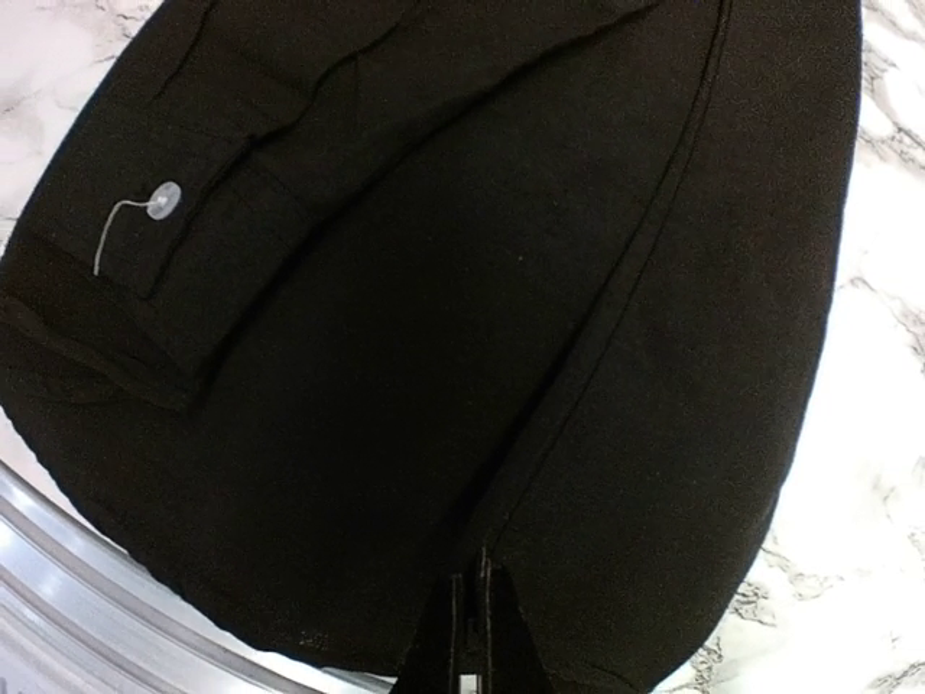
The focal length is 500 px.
Relative to the gripper, how far over to the left or right is the buttoned cuff seen at <164, 200>? -> My estimate is 8.1cm left.
For pointing straight at the buttoned cuff seen at <164, 200>, is the needed shift up or down in the camera frame? -> I'd say up.
Check the distance from my fingertips to the cloth seen at <435, 363>. -> 6.0cm from the fingertips.
find the forward offset of the buttoned cuff seen at <164, 200> from the fingertips along the gripper's pointing direction -> That'd be 6.5cm.
